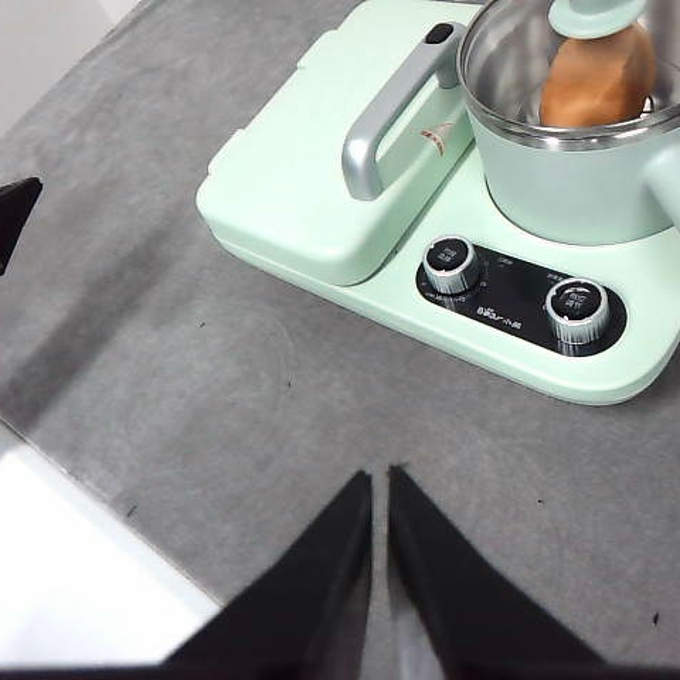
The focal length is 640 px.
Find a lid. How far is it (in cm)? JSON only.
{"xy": [275, 199], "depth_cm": 45.6}
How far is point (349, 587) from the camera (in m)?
0.089
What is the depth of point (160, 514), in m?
0.451
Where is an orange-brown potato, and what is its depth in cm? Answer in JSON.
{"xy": [599, 84], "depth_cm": 34.9}
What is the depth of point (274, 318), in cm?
51.4
